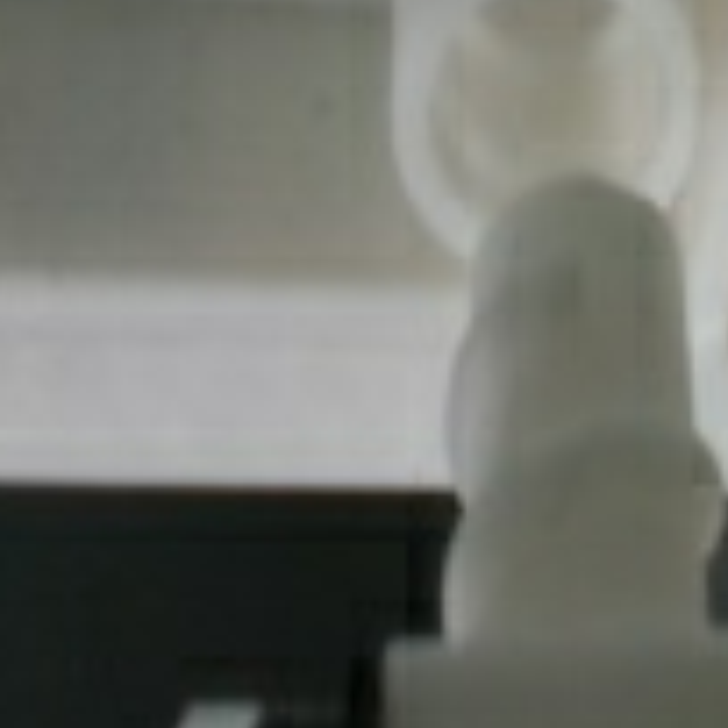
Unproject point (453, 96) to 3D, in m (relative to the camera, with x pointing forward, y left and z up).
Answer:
(0.119, -0.009, 0.016)

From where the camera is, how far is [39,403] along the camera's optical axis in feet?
0.478

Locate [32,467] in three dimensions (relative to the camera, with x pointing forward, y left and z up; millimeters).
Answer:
(153, 41, -7)

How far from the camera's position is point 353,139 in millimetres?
132

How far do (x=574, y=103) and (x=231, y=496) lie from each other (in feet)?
0.359

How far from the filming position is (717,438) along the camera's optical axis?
0.477 ft

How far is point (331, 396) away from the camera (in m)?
0.142

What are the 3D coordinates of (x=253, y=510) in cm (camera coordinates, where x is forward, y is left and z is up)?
(21.9, 2.0, -1.5)

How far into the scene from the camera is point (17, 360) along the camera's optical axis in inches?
5.56

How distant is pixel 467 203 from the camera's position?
119 millimetres

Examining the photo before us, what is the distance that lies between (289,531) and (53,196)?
9.9cm

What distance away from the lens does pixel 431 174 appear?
117 mm

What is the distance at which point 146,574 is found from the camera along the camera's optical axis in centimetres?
23.3

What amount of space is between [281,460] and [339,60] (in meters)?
0.032

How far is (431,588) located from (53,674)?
0.082 m

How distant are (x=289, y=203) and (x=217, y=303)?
11 mm

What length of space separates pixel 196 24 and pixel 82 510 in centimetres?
9.6

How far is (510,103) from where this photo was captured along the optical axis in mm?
123
